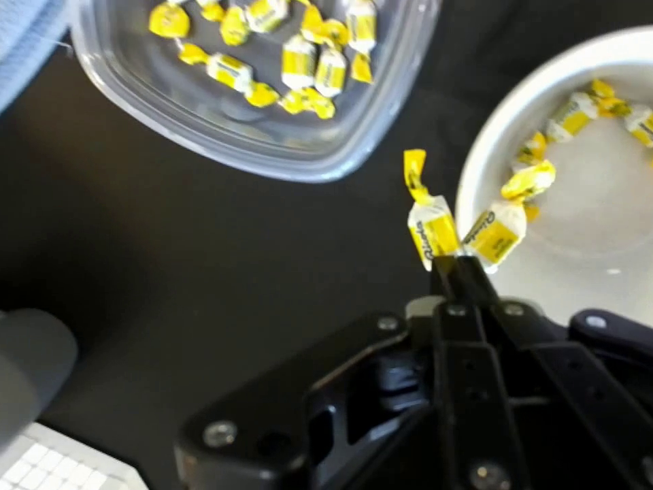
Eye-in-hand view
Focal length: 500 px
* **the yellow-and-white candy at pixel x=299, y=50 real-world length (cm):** 2.9
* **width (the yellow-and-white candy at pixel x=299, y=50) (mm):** 19
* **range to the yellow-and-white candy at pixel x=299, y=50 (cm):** 27.9
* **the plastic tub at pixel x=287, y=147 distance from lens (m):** 0.276
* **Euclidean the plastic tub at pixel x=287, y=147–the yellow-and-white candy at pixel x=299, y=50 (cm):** 5.5
